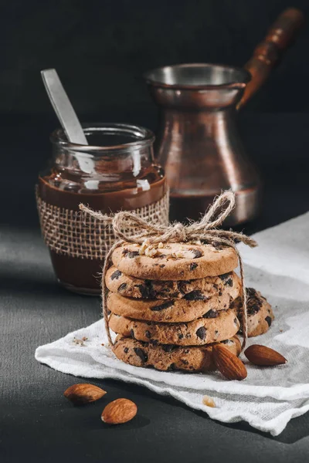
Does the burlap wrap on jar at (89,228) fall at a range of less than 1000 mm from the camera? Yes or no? yes
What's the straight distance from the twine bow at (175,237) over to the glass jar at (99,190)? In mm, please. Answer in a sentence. Measured point to point, the twine bow at (175,237) and the glass jar at (99,190) are 83 mm apart.
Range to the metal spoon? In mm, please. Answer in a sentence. The z-distance from the camera to the metal spoon is 802 mm.
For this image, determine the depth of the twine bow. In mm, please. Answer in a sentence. In this image, the depth of the twine bow is roughly 715 mm.
